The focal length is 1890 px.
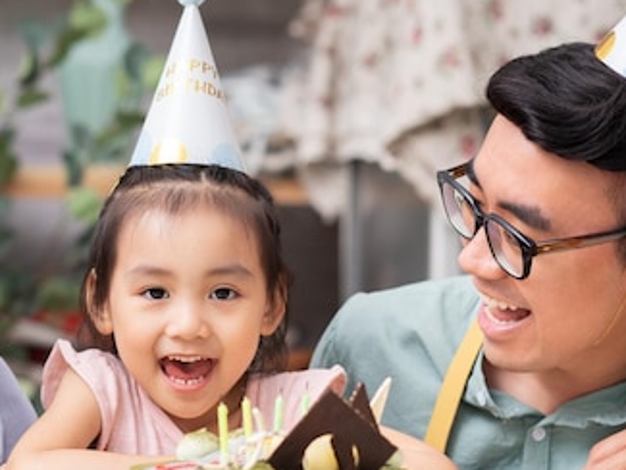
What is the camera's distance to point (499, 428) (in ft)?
6.98

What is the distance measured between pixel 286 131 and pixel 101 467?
246cm

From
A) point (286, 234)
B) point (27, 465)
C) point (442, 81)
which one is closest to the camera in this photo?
point (27, 465)

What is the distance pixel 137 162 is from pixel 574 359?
522mm

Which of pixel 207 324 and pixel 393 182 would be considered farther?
pixel 393 182

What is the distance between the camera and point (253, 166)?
4.16 meters

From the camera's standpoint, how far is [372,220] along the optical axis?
5.02m

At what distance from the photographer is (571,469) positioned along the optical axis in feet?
6.92

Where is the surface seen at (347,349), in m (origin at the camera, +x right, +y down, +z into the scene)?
(0.04, 0.13, 2.23)

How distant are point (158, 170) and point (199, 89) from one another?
95mm

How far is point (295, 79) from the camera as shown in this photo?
13.7 feet

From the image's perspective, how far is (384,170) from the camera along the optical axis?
4.13 meters

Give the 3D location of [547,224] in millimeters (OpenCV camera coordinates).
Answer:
(242, -11, 1968)

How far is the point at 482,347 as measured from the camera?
6.99 ft

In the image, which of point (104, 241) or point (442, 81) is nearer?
point (104, 241)

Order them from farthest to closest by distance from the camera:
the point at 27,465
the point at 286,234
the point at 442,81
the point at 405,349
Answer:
the point at 286,234 > the point at 442,81 > the point at 405,349 > the point at 27,465

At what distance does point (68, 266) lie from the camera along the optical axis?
4377 millimetres

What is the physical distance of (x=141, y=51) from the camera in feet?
13.6

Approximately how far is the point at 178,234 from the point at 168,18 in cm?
311

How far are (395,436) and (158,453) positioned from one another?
25 centimetres

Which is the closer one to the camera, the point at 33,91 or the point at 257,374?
the point at 257,374

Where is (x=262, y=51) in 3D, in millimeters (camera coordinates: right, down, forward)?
(-133, -490, 5028)

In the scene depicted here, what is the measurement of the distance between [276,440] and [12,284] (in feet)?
9.31
